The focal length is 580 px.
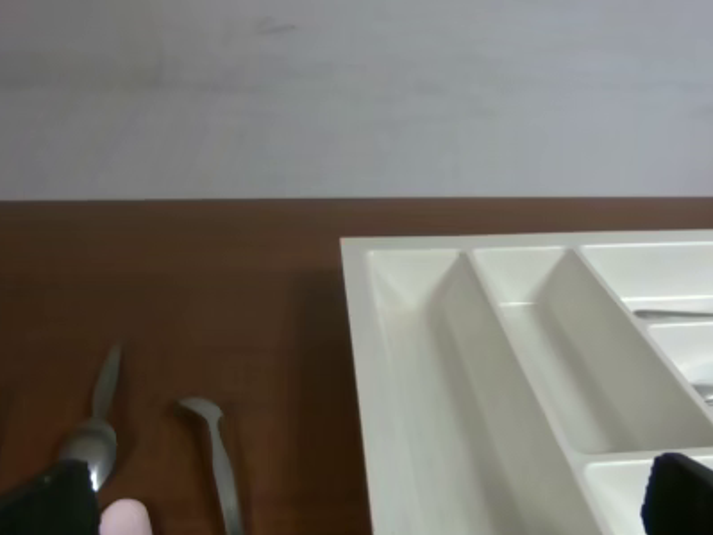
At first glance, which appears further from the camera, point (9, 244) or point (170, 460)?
point (9, 244)

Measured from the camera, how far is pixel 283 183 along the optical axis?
2.018 ft

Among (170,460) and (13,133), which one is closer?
(170,460)

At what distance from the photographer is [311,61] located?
1.826 feet

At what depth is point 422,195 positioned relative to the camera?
0.63 m

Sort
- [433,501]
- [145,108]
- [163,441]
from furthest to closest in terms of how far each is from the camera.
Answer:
1. [145,108]
2. [163,441]
3. [433,501]

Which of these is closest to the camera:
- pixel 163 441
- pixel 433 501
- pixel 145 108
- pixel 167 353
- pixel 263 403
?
pixel 433 501

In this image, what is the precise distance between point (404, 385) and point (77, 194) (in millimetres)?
425

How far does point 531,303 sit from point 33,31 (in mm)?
496

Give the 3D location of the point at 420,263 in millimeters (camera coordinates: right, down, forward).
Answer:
(48, -2, 427)

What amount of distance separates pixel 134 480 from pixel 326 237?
0.964ft

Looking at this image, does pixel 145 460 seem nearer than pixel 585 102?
Yes

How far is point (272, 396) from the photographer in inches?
14.19

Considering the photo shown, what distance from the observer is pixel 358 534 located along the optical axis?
0.906 feet

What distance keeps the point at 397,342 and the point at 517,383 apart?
4.15 inches

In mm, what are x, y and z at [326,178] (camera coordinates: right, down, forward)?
(-31, -93, 614)

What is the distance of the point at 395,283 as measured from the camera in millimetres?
432

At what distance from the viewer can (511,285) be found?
1.429 feet

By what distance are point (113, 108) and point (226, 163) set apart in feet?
0.38

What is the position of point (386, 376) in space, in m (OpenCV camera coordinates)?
(0.016, 0.057, 0.303)

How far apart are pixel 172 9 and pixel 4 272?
10.63 inches

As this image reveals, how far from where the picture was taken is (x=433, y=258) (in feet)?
1.40

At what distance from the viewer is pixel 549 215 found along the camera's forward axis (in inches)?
23.51
